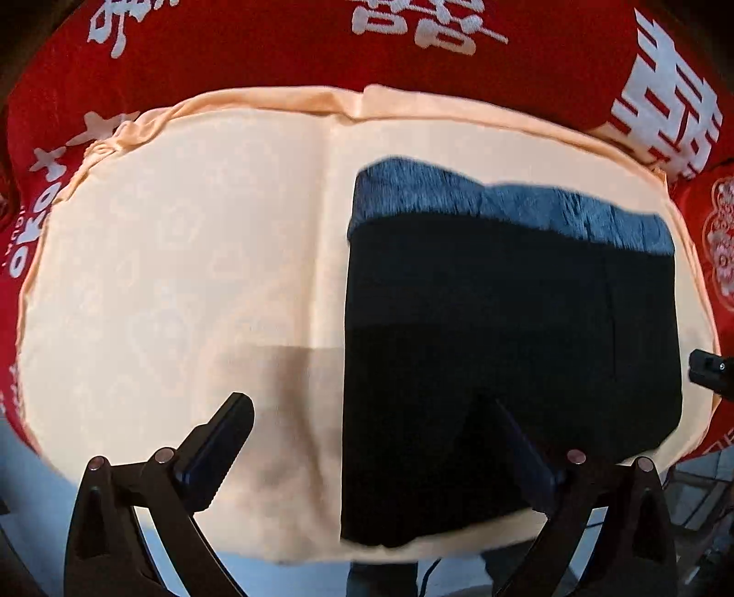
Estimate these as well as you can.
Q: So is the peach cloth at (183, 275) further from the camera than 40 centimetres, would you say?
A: No
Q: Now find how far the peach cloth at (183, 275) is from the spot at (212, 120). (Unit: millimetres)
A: 191
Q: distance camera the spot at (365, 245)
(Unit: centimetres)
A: 12.0
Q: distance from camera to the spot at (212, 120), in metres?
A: 0.225
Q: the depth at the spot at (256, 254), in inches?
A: 7.9
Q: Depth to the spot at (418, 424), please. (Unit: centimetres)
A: 10.5
